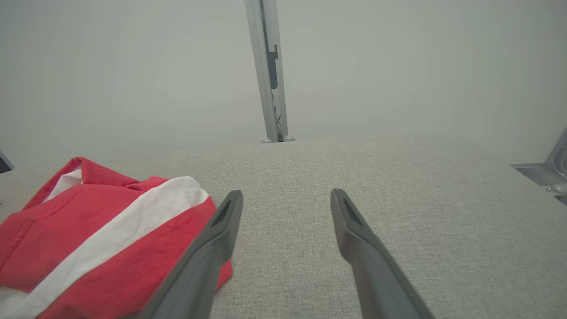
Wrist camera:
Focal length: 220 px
<question>Give me the direct distance from the surface at (355, 113) to the surface at (174, 113).
[A] 56 cm [B] 29 cm</question>
<answer>[A] 56 cm</answer>
<question>Are the camera and the surface at (355, 113) separated by more than 30 cm?
[A] Yes [B] No</question>
<answer>[A] Yes</answer>
<question>Nearer to camera: the surface at (281, 72), or the surface at (197, 208)?
[A] the surface at (281, 72) [B] the surface at (197, 208)</question>
<answer>[B] the surface at (197, 208)</answer>
<question>Tell me the distance from the viewpoint to the surface at (439, 297).
[A] 25 cm [B] 16 cm</question>
<answer>[B] 16 cm</answer>
<question>At what distance from the camera does the surface at (165, 124) appear?
[A] 271 cm [B] 171 cm [C] 108 cm [D] 69 cm</question>
<answer>[D] 69 cm</answer>
<question>What's the z-distance of the surface at (192, 107) from the camera?
[A] 105 cm [B] 26 cm [C] 66 cm [D] 41 cm</question>
<answer>[C] 66 cm</answer>
<question>The surface at (174, 113) — depth?
[A] 67 cm [B] 135 cm</question>
<answer>[A] 67 cm</answer>
